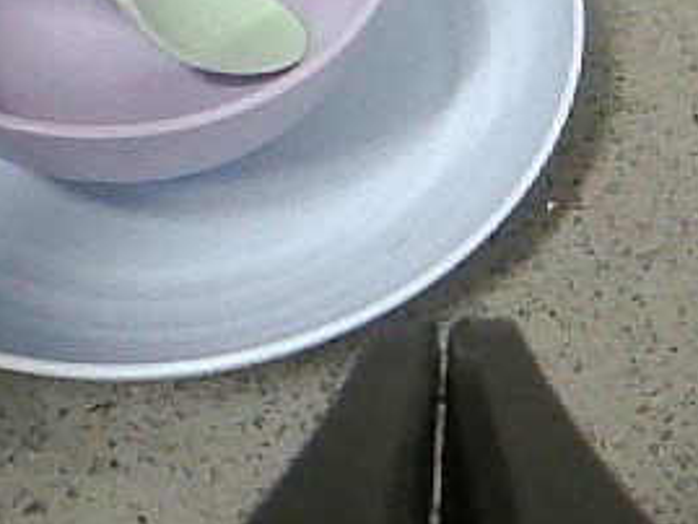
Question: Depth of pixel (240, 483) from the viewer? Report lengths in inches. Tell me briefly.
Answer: The distance from the camera to pixel (240, 483) is 11.8 in.

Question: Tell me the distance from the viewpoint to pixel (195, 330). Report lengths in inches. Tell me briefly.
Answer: Pixel (195, 330) lies at roughly 12.0 in from the camera.

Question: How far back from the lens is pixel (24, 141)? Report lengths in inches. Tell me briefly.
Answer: In this image, the depth of pixel (24, 141) is roughly 11.3 in.

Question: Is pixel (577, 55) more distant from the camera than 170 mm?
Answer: Yep

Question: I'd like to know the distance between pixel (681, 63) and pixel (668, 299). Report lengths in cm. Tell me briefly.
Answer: Straight-line distance, pixel (681, 63) to pixel (668, 299): 8.0 cm.

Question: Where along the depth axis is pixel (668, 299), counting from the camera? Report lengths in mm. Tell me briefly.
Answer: In camera coordinates, pixel (668, 299) has a depth of 331 mm.

